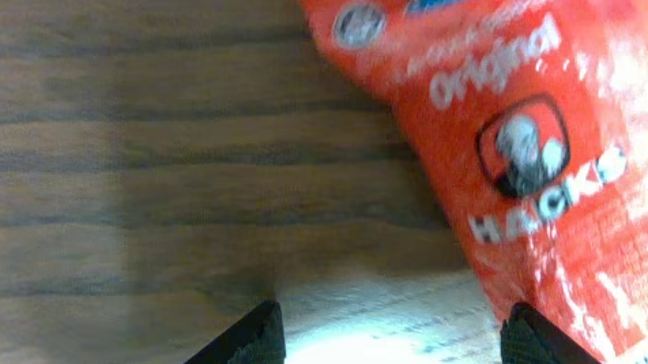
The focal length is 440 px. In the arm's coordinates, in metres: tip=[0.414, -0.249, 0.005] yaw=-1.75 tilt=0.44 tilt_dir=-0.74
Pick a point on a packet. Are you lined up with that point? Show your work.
Packet: at (587, 59)
Spot straight below the gripper: (373, 304)
Error right in the picture ≈ 0.041 m
Error up in the picture ≈ 0.057 m
Picture right, in the arm's axes = (cos(yaw), sin(yaw)) = (cos(-1.75), sin(-1.75)) = (-0.178, -0.984)
Picture up, in the arm's axes = (-sin(yaw), cos(yaw)) = (0.984, -0.178)
Move = error right * picture right + error up * picture up = 0.041 * (-0.178, -0.984) + 0.057 * (0.984, -0.178) = (0.049, -0.050) m
Target = tip + move = (0.414, -0.249) + (0.049, -0.050) = (0.463, -0.299) m
Distance to move = sqrt(0.049^2 + (-0.050)^2) = 0.070 m
Lined up (within 0.02 m)? 0.070 >= 0.02, so no
